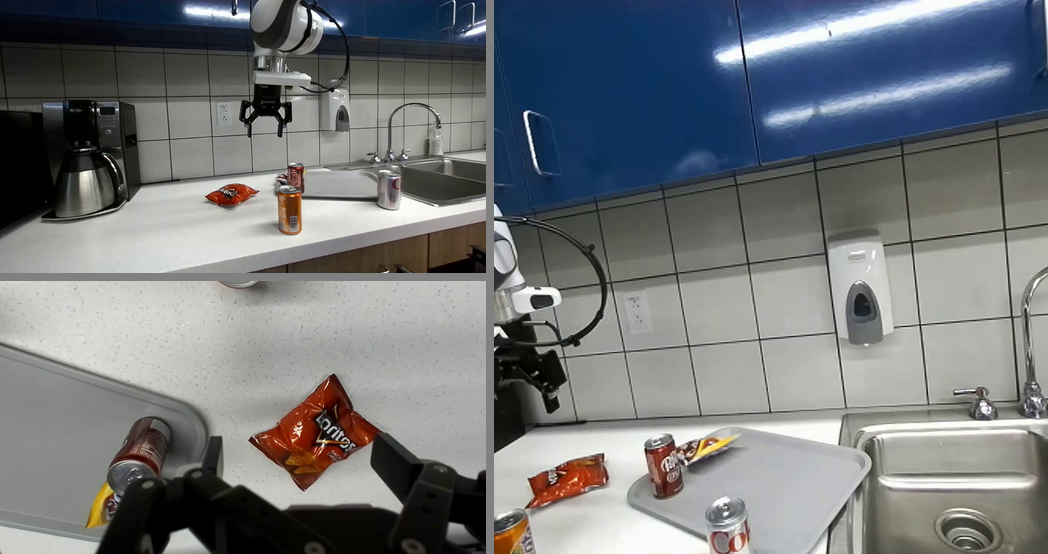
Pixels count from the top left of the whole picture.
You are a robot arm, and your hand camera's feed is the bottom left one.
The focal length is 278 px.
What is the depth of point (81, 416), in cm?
38.9
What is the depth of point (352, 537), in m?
0.08
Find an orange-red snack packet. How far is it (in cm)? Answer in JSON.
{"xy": [314, 436], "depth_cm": 38.2}
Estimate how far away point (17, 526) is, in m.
0.48
